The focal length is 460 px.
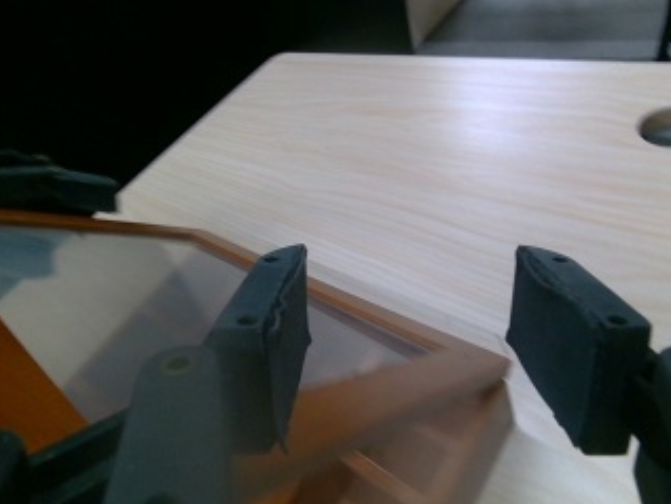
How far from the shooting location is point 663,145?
32.9cm

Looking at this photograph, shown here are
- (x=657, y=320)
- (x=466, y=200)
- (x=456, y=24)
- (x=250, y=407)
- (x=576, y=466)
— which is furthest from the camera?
(x=456, y=24)

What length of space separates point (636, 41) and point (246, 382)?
1.728 metres

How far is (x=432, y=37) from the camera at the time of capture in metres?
1.843

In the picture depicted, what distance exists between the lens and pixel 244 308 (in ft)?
0.255

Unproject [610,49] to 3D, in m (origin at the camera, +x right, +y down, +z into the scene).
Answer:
(0.864, -0.636, 1.374)

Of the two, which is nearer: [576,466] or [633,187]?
[576,466]

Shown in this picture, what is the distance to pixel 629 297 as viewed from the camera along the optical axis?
0.870 ft

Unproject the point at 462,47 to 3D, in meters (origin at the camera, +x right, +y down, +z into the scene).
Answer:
(0.482, -0.773, 1.702)

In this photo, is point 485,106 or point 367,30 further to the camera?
point 367,30

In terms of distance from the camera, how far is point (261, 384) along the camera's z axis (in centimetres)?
7.4

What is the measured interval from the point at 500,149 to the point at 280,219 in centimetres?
21.0

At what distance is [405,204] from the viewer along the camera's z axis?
392 millimetres

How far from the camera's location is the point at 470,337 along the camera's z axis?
0.290 meters

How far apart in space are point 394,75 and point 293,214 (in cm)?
22.8

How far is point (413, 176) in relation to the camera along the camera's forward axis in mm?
410

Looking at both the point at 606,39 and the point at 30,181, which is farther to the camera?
the point at 606,39

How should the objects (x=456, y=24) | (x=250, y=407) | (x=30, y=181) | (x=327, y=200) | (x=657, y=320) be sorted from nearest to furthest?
(x=250, y=407)
(x=657, y=320)
(x=30, y=181)
(x=327, y=200)
(x=456, y=24)

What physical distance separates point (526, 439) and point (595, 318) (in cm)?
20.2

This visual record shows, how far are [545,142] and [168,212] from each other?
15.61 inches

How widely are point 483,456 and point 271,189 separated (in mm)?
337

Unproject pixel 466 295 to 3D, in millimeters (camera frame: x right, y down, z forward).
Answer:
(90, 30, 310)

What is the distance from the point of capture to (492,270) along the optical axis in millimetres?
316
